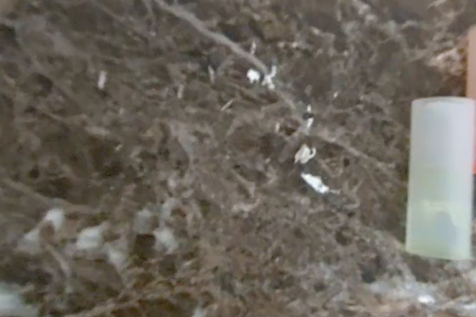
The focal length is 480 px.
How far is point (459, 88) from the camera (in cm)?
13.2
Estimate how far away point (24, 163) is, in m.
0.097
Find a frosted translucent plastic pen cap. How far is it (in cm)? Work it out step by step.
Pixel: (443, 118)
Endpoints: (408, 176), (473, 179)
Size in pixels = √((473 − 408)² + (179 − 176)²) = 65 px
Real size ≈ 1.5 cm
Distance = focal length × real size / size in pixels = 480 × 1.5 / 65 = 11.1 cm
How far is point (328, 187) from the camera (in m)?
0.118
